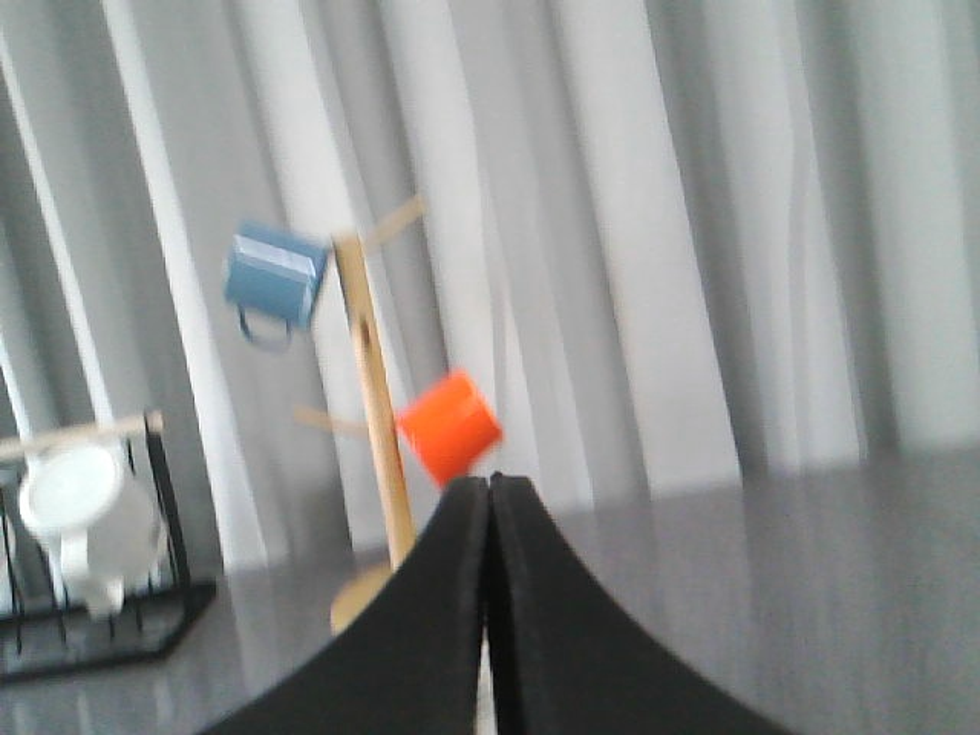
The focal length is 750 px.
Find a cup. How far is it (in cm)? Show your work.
Location: (97, 524)
Endpoints: (50, 455), (135, 584)
Apparent size = sqrt((135 - 50)^2 + (584 - 455)^2) = 154 px
True size: about 12.2 cm
Distance = focal length * true size / apparent size = 750 * 12.2 / 154 = 59.4 cm
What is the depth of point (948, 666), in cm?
40.9
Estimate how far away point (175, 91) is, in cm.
73.0
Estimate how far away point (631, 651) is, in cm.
6.9
